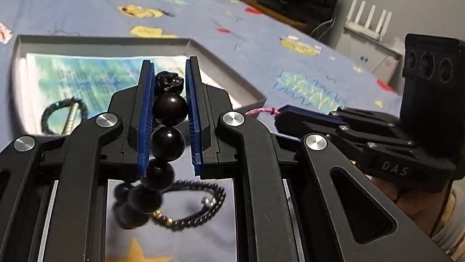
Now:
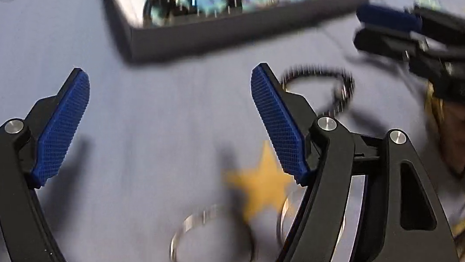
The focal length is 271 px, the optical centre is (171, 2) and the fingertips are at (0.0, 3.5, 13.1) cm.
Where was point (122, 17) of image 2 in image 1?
[21, 124]
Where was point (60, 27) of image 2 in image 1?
out of view
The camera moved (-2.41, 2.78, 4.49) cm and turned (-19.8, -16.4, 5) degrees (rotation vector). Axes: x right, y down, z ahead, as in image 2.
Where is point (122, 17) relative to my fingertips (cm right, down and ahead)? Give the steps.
Match in image 1: (21, 124)
Lens distortion: too large to triangulate
Depth: about 19.5 cm
Right of the camera = (x - centre x) * depth / focal length = (122 - 171) * 19.5 / 271 = -3.5 cm
Down from the camera = (y - centre y) * depth / focal length = (17 - 2) * 19.5 / 271 = 1.1 cm
Offset = (right, down, depth) - fingertips = (-3.5, 1.1, 19.5) - (0.0, 3.5, 13.1) = (-3.5, -2.4, 6.4) cm
Between the fingers? no
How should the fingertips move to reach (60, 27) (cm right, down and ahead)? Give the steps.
Match in image 1: out of view, so can't triangulate
Depth: about 21.6 cm
Right of the camera: about -9.4 cm
Down from the camera: about 2.2 cm
Offset = (right, down, depth) - fingertips = (-9.4, 2.2, 21.6) - (0.0, 3.5, 13.1) = (-9.4, -1.3, 8.5) cm
Between the fingers? no
